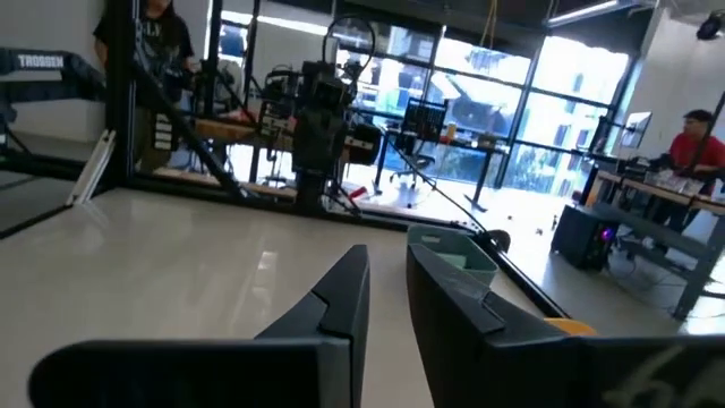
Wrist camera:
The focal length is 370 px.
Next: point x=549, y=22 or point x=316, y=212, which is closer to the camera?

point x=316, y=212

how far away is point x=204, y=332 from the camera in this shot
Round it.

around 35 centimetres

Determine the additional camera distance of point x=206, y=138 over point x=20, y=200. Round it.

around 114 centimetres

Given point x=148, y=109 and point x=589, y=245, return the one closer to the camera.

point x=148, y=109

